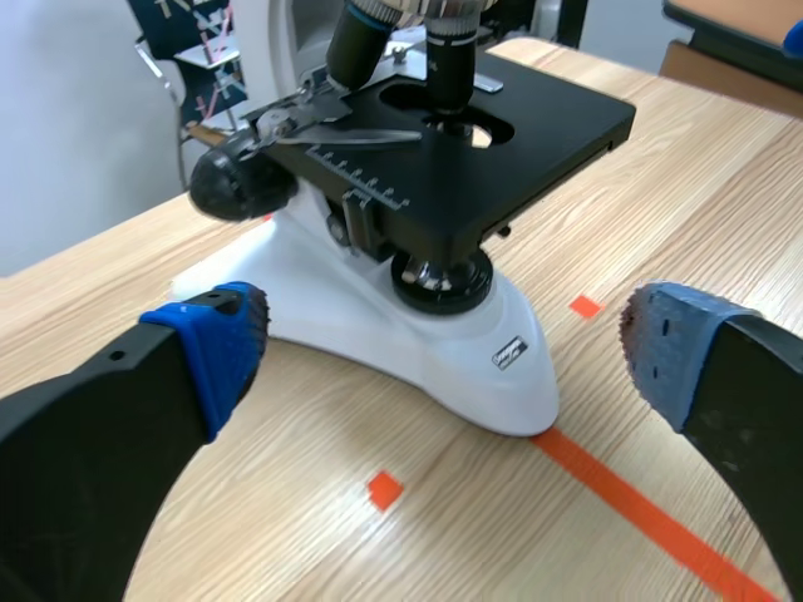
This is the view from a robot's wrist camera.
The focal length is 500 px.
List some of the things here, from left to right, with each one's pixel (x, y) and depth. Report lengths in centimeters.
dark blue patterned chair: [197, 35]; 115.3 cm
white and black microscope: [382, 148]; 21.7 cm
orange tape square: [384, 489]; 30.6 cm
orange tape square: [582, 305]; 39.9 cm
brown cardboard box: [681, 63]; 89.2 cm
orange tape strip: [717, 572]; 26.7 cm

